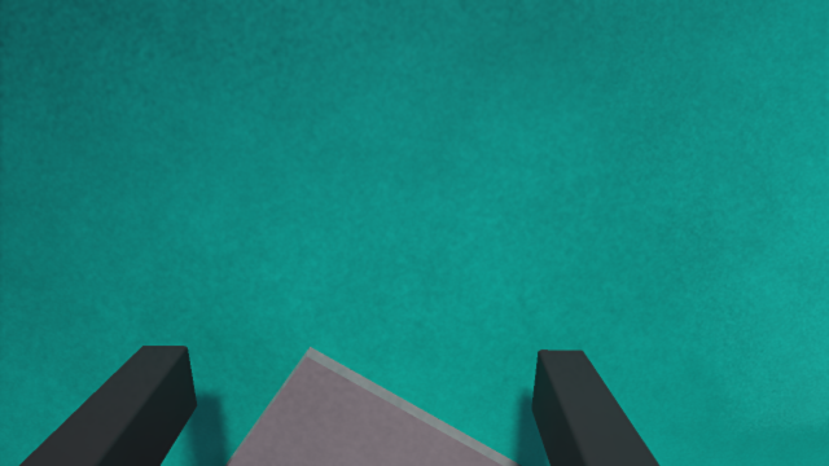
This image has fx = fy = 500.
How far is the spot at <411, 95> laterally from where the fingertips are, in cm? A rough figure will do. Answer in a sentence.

The lateral shift required before the jaws line up with the spot at <411, 95> is 1 centimetre to the right.

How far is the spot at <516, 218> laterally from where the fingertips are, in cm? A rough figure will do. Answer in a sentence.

The lateral shift required before the jaws line up with the spot at <516, 218> is 3 centimetres to the right.

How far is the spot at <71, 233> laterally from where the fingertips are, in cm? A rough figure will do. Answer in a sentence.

The lateral shift required before the jaws line up with the spot at <71, 233> is 7 centimetres to the left.

